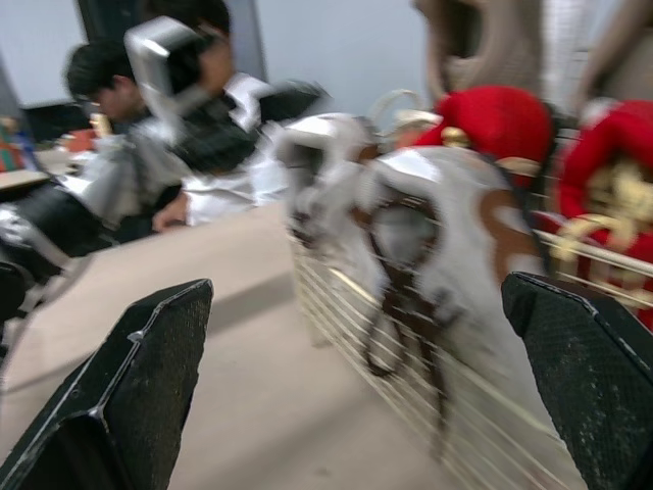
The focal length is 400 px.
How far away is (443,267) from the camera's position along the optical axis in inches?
6.32

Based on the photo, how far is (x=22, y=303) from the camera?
12.47 inches

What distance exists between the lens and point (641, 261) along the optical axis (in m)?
0.14

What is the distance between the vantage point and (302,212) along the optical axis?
0.25 metres

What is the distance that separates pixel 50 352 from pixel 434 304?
0.41 metres

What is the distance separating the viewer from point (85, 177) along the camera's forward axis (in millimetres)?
345

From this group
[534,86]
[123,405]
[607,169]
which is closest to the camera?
[123,405]

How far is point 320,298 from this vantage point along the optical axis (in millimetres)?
325

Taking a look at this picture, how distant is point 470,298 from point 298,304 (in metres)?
0.29

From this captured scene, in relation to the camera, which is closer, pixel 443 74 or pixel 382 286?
pixel 382 286

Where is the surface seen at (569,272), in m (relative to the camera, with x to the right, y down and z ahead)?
(0.107, 0.010, 0.172)

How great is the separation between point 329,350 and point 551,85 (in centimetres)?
26.9

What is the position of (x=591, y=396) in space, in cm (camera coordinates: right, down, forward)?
(4.7, 2.6, 6.9)

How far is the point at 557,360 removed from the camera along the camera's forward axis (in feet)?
0.26

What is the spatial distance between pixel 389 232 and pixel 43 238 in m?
0.29

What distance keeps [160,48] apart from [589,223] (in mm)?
279

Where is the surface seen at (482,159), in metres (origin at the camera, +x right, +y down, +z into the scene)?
(0.073, -0.041, 0.183)

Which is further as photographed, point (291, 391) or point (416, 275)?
point (291, 391)

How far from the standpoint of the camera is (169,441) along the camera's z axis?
73 millimetres

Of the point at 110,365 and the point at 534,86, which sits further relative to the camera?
the point at 534,86

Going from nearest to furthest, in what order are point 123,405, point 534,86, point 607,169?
point 123,405 → point 607,169 → point 534,86

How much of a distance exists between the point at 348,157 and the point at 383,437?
18.5 cm

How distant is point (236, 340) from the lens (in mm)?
385
